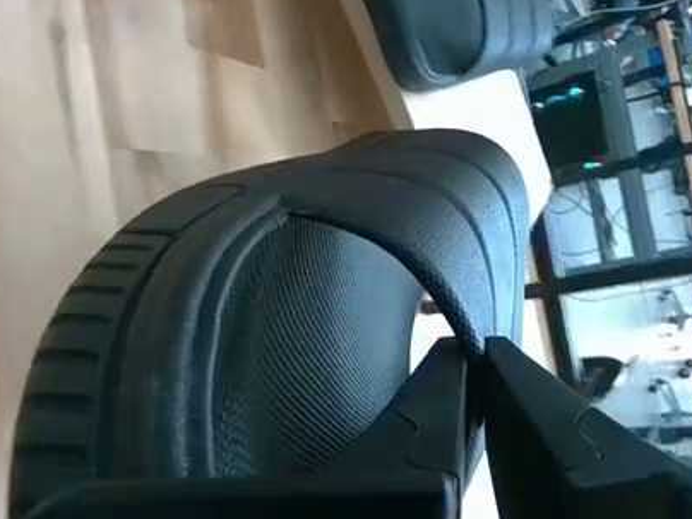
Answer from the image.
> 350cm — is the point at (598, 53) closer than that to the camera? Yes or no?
Yes
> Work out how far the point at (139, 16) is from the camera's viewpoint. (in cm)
Approximately 23.7cm
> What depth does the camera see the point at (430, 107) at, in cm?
Approximately 31.7cm
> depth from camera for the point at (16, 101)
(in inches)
Approximately 7.6in
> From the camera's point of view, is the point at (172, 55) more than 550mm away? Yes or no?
No
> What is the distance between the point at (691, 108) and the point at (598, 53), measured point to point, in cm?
Approximately 56.0cm
